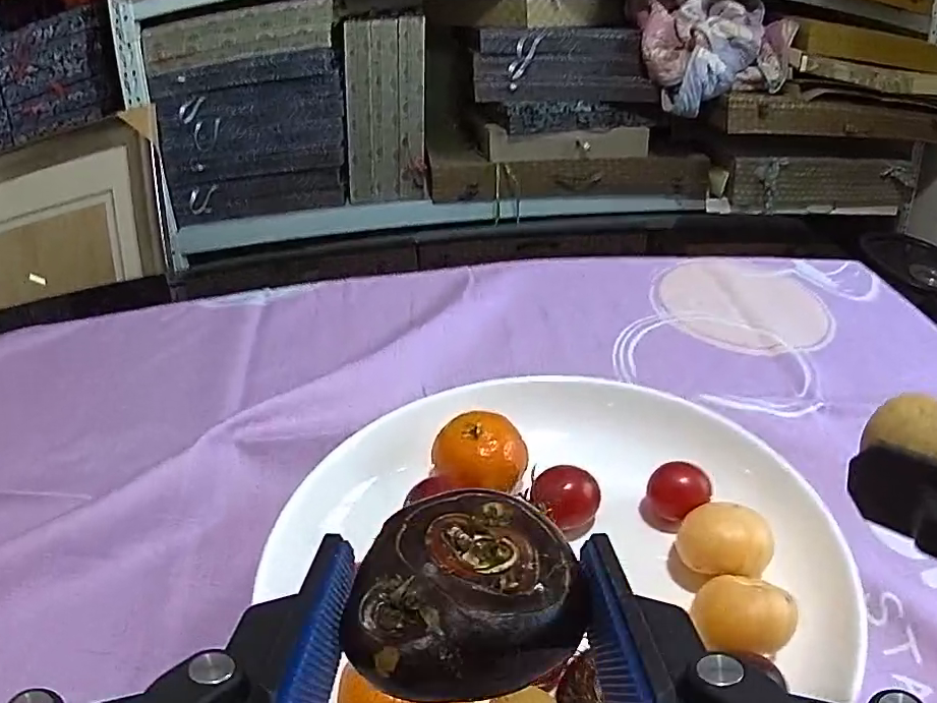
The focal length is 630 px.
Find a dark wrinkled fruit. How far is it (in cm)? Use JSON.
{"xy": [467, 599], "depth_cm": 10.0}
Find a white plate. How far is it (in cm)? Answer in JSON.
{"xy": [620, 429], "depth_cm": 33.1}
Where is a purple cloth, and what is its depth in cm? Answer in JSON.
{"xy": [66, 517], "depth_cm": 28.3}
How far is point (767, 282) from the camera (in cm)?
51.3
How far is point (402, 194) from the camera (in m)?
1.288
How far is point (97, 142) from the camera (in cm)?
100.8
